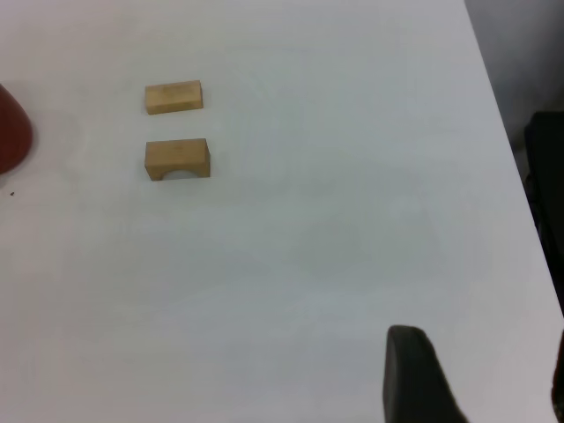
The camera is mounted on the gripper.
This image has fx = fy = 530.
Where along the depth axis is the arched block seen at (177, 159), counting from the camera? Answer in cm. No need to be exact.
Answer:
approx. 54cm
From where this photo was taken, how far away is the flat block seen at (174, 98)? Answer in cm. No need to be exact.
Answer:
approx. 59cm
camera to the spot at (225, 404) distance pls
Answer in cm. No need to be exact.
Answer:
approx. 44cm
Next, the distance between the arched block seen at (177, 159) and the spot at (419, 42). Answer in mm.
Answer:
approx. 319mm
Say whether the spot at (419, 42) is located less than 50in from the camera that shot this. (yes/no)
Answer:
yes
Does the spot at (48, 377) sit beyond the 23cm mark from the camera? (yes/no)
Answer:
yes
